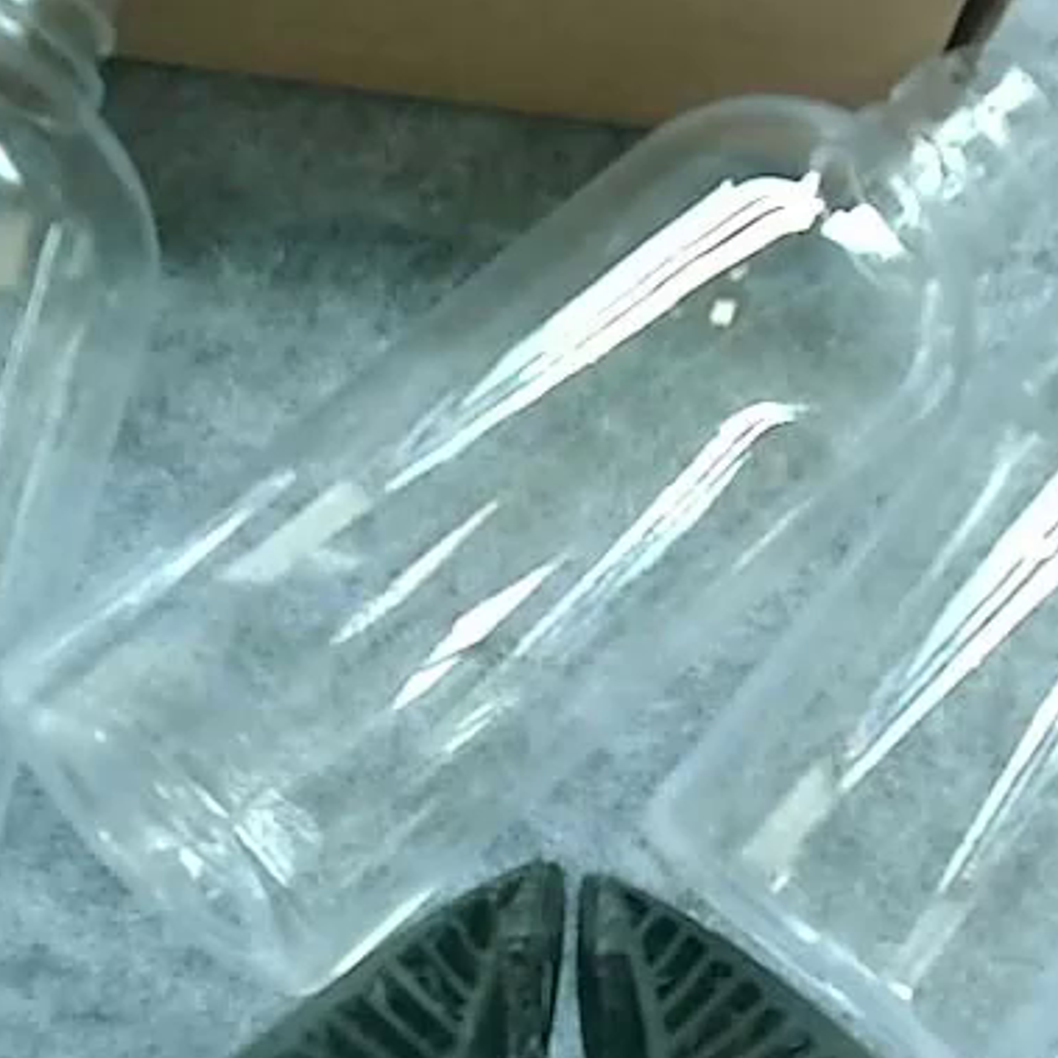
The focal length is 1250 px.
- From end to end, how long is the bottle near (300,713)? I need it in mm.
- 139 mm.
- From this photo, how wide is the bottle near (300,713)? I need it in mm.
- 47 mm.
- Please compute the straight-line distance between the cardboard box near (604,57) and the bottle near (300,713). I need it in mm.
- 80 mm.
